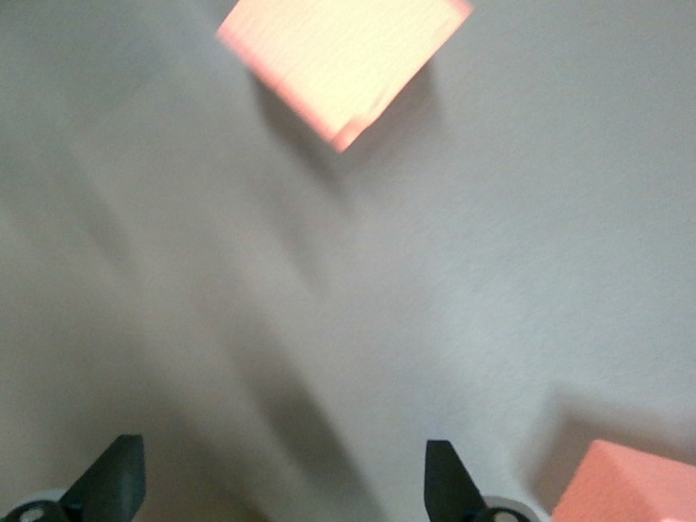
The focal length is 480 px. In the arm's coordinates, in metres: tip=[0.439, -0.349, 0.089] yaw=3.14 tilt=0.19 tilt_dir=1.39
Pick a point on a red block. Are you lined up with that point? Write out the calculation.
Red block: pixel (644, 494)
Going straight down, the gripper lands at: (302, 350)
Gap right in the image: about 0.166 m
Gap up in the image: about -0.060 m
Image right, in the arm's axes = (cos(yaw), sin(yaw)) = (cos(3.14), sin(3.14)) = (-1.000, 0.002)
Image up, in the arm's axes = (-sin(yaw), cos(yaw)) = (-0.002, -1.000)
Move = gap right * image right + gap up * image up = 0.166 * (-1.000, 0.002) + (-0.060) * (-0.002, -1.000) = (-0.166, 0.060) m
Goal = tip + move = (0.439, -0.349) + (-0.166, 0.060) = (0.273, -0.289) m
Distance to move = sqrt((-0.166)^2 + 0.060^2) = 0.177 m
Lined up (within 0.02 m)? 0.177 >= 0.02, so no
